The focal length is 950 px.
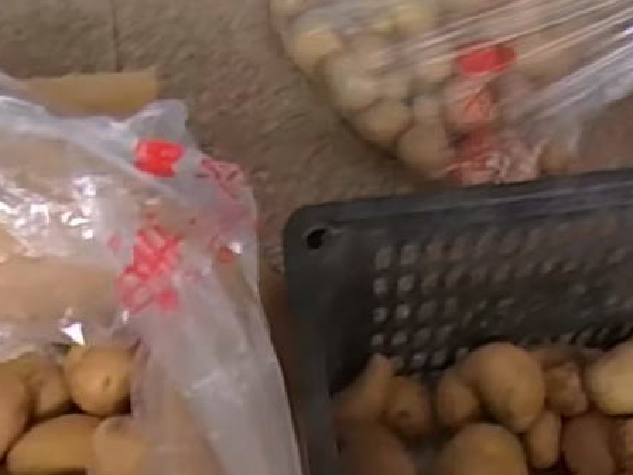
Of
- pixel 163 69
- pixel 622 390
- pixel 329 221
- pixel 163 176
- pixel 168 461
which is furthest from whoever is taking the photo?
pixel 163 69

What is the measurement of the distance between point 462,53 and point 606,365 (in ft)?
1.310

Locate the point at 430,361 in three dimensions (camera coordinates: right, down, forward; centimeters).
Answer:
(9.7, 10.5, 80.8)

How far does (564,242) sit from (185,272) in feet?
0.963

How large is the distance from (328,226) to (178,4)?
620 mm

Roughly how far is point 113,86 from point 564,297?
38.1 cm

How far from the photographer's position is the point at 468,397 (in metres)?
0.763

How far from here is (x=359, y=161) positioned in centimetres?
102.5

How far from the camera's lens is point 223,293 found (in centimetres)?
54.0

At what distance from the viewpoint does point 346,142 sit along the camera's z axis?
3.440 ft

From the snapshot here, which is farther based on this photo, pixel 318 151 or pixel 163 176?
pixel 318 151

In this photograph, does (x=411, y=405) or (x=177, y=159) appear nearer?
(x=177, y=159)

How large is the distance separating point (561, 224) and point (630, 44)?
1.104 feet

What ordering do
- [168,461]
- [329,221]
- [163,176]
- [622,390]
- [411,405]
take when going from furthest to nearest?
[411,405]
[622,390]
[329,221]
[163,176]
[168,461]

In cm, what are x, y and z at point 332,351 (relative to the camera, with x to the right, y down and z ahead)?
(1.4, 9.1, 77.1)

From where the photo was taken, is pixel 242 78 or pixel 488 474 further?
pixel 242 78

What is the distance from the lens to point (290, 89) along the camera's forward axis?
3.567 ft

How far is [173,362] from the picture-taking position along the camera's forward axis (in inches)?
20.26

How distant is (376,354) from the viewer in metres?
0.774

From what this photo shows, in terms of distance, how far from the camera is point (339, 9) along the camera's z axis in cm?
103.6

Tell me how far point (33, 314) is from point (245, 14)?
62.7 centimetres

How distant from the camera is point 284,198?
1007mm

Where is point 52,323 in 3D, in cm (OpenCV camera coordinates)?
(-15.9, 5.1, 60.0)
